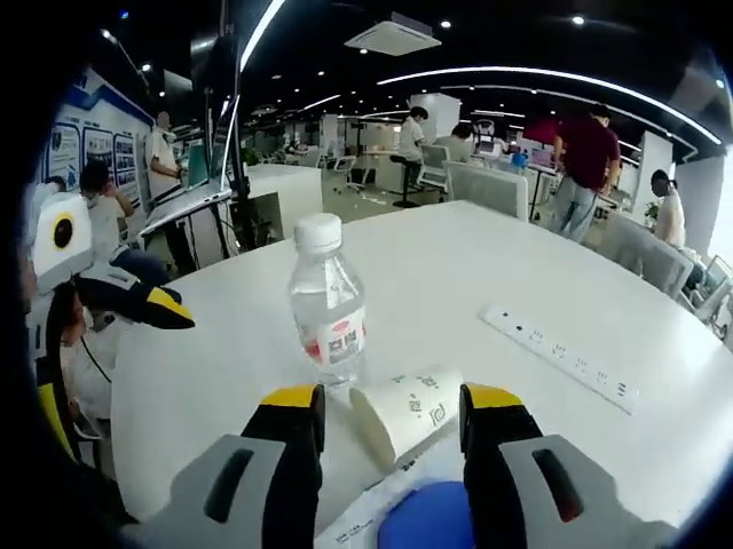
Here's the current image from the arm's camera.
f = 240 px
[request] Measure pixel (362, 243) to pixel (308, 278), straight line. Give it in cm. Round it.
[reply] 40 centimeters
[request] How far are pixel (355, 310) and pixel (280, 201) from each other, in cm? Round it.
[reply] 186 centimeters
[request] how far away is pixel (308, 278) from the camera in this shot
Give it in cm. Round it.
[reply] 16 centimeters
